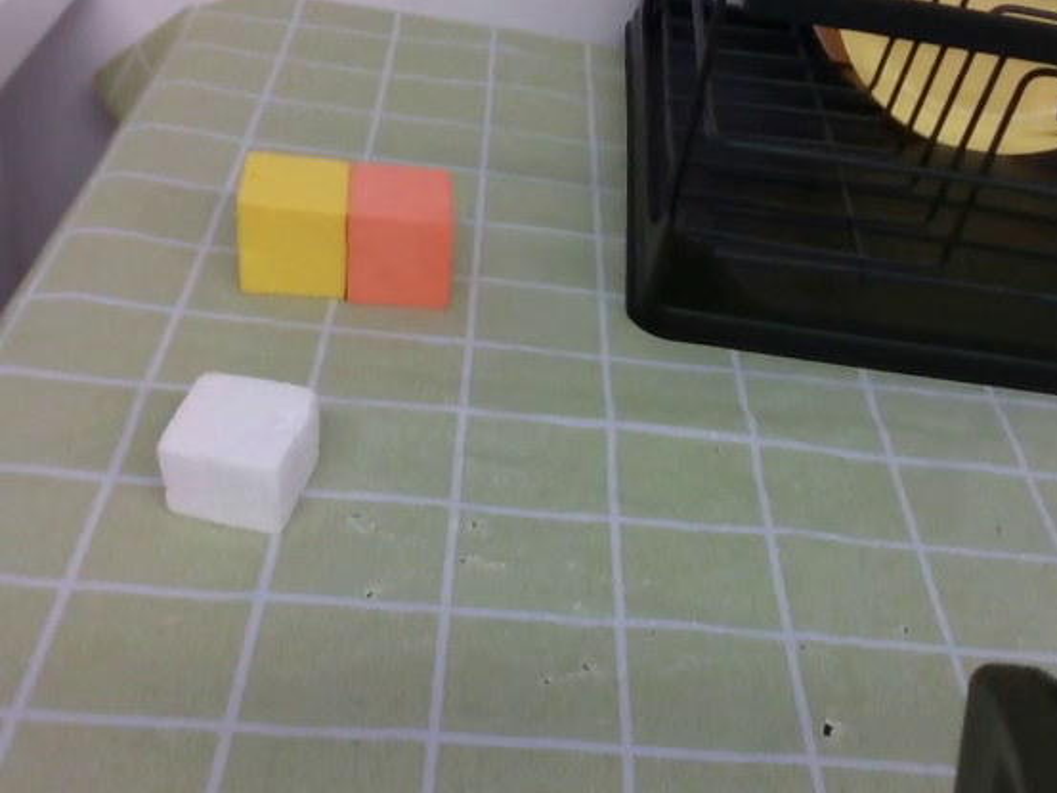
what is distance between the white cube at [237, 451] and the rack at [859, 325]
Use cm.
22.7 centimeters
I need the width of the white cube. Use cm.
4.3 centimeters
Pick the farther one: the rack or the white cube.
The rack
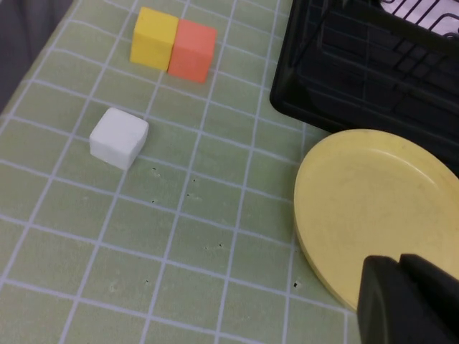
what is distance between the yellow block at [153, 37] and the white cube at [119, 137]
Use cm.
10.9 centimeters
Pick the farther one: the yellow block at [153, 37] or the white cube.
The yellow block
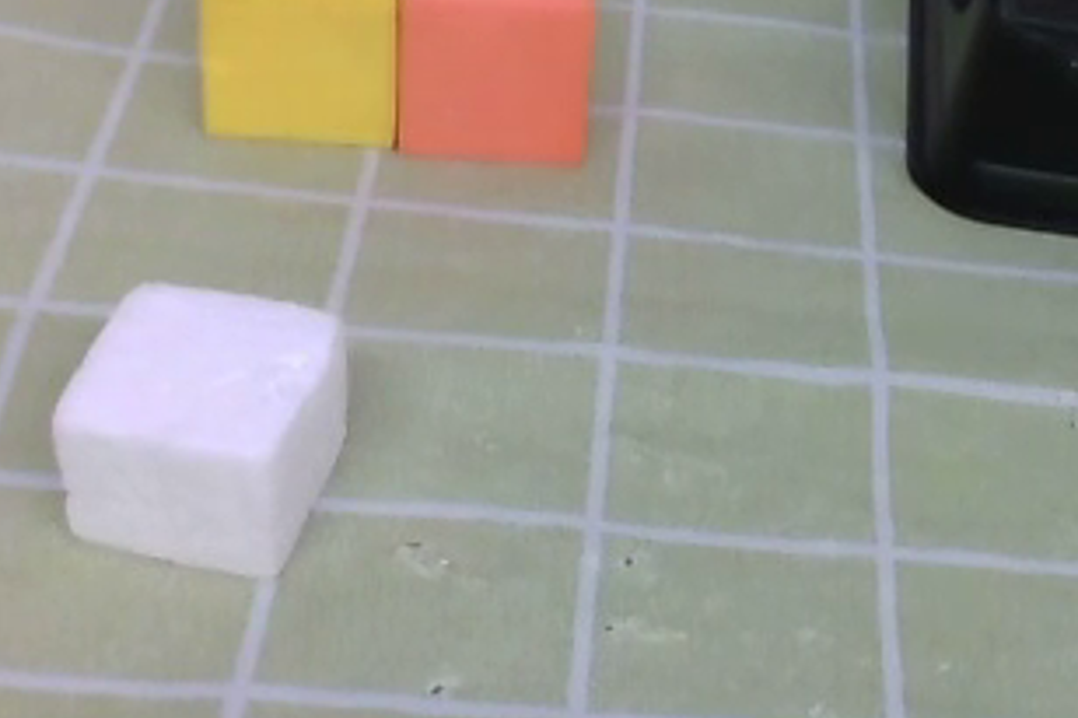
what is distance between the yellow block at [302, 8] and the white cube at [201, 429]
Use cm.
11.4 centimeters
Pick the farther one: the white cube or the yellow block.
The yellow block
